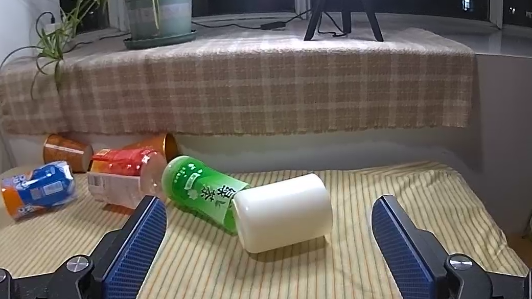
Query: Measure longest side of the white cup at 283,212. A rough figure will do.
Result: 10 cm.
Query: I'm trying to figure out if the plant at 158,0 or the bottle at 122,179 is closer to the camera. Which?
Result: The bottle.
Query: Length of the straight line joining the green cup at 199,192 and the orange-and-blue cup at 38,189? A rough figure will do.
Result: 25 cm.
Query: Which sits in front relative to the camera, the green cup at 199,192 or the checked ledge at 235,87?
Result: The green cup.
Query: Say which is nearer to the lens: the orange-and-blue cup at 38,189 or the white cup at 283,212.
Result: The white cup.
